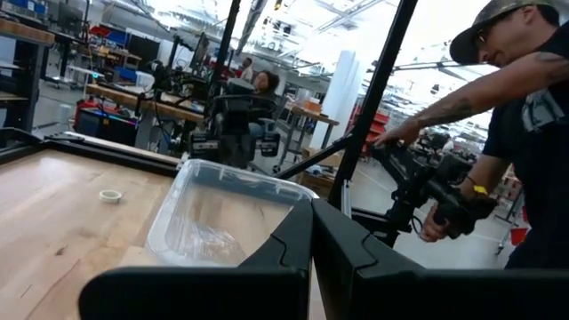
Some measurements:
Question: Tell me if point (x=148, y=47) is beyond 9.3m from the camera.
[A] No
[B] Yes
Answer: A

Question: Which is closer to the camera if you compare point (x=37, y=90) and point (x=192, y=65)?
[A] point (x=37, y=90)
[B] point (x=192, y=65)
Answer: A

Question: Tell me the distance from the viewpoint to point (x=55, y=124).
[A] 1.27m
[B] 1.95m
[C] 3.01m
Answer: C

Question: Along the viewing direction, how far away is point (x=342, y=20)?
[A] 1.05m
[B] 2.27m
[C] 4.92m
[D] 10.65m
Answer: C

